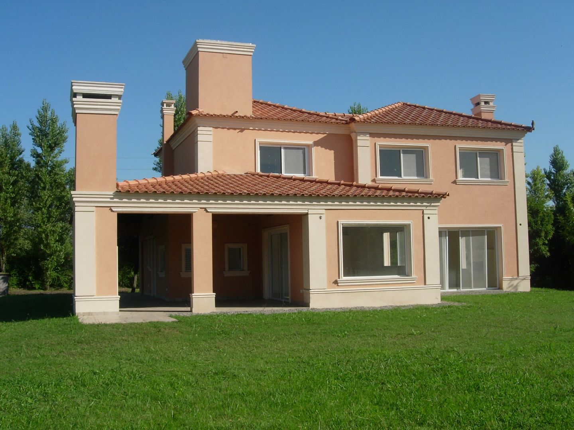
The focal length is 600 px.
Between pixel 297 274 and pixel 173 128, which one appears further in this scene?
pixel 173 128

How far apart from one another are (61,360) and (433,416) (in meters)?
5.79

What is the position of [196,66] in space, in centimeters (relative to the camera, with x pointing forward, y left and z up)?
(2056, 308, 506)

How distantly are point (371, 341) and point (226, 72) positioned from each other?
12712 mm

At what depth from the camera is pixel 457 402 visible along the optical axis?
6840 mm

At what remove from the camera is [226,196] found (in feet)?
52.2

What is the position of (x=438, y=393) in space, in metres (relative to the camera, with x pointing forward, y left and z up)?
(7.18, -1.81, -2.13)

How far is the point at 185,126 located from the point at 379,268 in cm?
836

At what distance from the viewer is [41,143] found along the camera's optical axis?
36.4m

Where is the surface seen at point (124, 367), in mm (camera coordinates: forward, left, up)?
(8648, 2324, -2187)

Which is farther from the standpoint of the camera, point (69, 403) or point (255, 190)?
point (255, 190)

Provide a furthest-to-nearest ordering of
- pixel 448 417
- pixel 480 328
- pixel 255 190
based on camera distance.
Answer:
pixel 255 190
pixel 480 328
pixel 448 417

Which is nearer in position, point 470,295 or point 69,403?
point 69,403

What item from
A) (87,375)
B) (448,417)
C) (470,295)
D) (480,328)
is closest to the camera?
(448,417)

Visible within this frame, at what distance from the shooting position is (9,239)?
3534 cm

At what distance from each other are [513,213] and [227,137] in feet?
36.5

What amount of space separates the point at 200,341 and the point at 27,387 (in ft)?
12.4

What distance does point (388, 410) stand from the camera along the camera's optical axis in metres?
6.62

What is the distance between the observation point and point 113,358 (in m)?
9.35

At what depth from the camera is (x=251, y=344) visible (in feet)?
34.3

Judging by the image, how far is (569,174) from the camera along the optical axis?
4341 cm

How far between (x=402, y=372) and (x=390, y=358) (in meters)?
0.88

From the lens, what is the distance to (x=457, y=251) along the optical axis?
21969 millimetres
